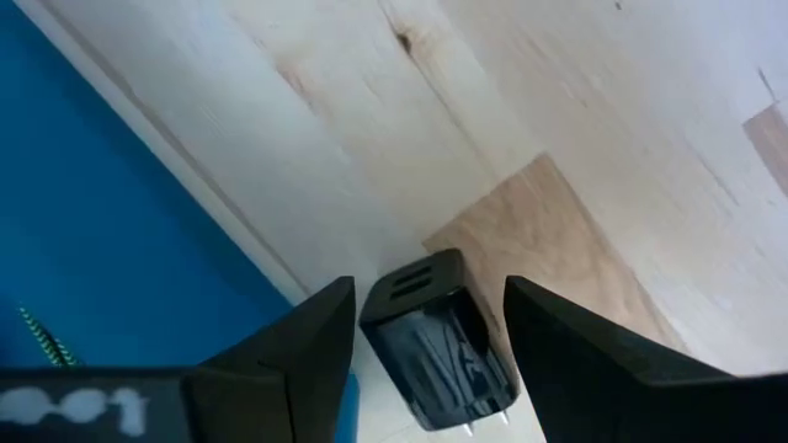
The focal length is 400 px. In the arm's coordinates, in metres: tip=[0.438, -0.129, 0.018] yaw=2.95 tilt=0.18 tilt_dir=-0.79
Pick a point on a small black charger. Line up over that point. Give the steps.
Small black charger: pixel (434, 342)
Spot straight below the gripper: (434, 294)
Offset right in the image ≈ 0.002 m
Offset up in the image ≈ -0.008 m
Image right, in the arm's axes = (cos(yaw), sin(yaw)) = (cos(2.95), sin(2.95)) = (-0.982, 0.190)
Image up, in the arm's axes = (-sin(yaw), cos(yaw)) = (-0.190, -0.982)
Move = offset right · image right + offset up · image up = 0.002 · (-0.982, 0.190) + (-0.008) · (-0.190, -0.982) = (0.000, 0.008) m
Goal = tip + move = (0.438, -0.129) + (0.000, 0.008) = (0.438, -0.121) m
Length of the move = √(0.000² + 0.008²) = 0.008 m
Already lined up (within 0.02 m)? 0.008 < 0.02, so yes
